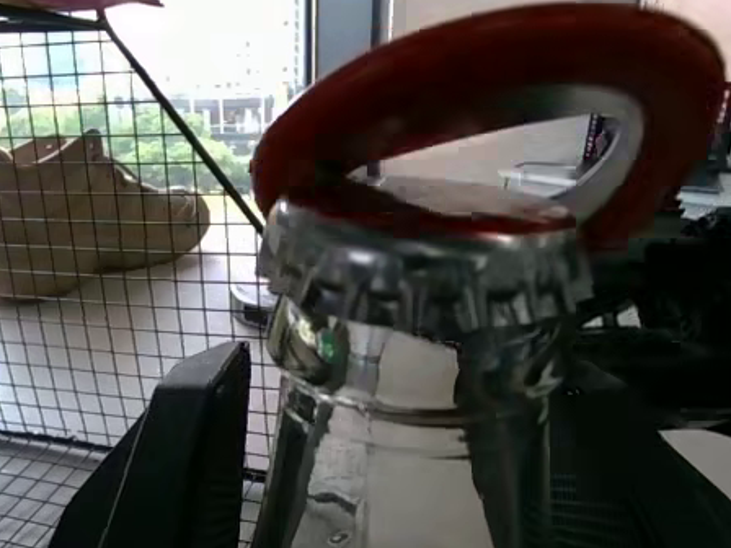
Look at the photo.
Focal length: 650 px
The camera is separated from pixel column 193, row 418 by 2.9 in.
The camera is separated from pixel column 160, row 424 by 2.8 in.
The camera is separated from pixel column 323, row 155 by 2.6 in.
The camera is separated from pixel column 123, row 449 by 2.7 in.
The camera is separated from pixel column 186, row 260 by 25.4 in.
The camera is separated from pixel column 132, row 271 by 23.9 in.
